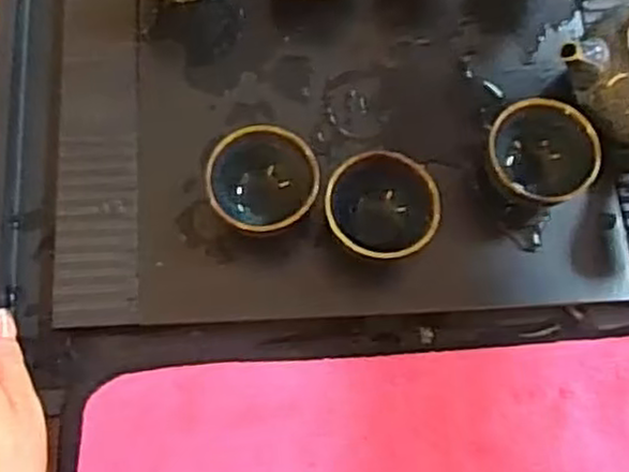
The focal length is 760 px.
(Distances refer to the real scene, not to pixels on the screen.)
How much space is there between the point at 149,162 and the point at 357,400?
0.635 ft

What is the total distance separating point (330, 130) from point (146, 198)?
12.4 centimetres

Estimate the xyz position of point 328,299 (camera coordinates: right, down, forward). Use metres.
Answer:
(0.009, 0.039, 0.471)

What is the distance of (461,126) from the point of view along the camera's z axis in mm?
498

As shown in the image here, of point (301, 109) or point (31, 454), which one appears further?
point (301, 109)

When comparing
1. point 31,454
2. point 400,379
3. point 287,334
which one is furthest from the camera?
point 287,334

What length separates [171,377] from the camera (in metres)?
0.41

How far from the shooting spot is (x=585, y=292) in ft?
1.51

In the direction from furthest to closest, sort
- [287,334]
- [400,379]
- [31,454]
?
[287,334], [400,379], [31,454]

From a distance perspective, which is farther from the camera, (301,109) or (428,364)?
(301,109)

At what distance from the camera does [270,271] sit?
1.530 ft

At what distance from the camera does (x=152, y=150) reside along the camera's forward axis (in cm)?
47.3

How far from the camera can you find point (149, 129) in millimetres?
479

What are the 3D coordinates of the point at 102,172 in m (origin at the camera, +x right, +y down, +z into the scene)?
(-0.132, -0.040, 0.467)

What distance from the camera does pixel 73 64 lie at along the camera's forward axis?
49.4cm

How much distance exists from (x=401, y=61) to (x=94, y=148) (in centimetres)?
20.6

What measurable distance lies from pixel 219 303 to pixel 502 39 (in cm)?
25.9

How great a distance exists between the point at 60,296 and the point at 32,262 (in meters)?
0.03

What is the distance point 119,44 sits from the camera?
0.50 meters

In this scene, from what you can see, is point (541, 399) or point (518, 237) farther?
point (518, 237)

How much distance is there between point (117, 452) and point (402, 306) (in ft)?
0.62

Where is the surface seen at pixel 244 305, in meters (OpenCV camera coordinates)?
(-0.042, 0.042, 0.461)

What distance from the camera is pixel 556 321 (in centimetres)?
47.4
